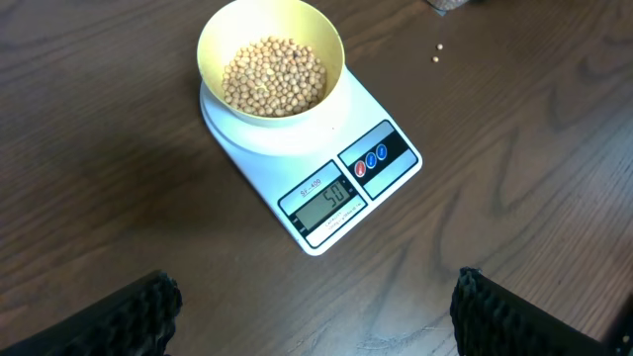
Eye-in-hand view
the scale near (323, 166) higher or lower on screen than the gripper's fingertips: higher
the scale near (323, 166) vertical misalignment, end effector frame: down 50 mm
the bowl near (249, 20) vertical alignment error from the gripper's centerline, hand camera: up 74 mm
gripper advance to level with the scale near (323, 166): 205 mm
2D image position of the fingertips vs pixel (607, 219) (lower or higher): lower
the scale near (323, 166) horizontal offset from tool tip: right 4 mm
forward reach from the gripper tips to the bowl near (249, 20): 245 mm
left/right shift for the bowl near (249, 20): left 62 mm
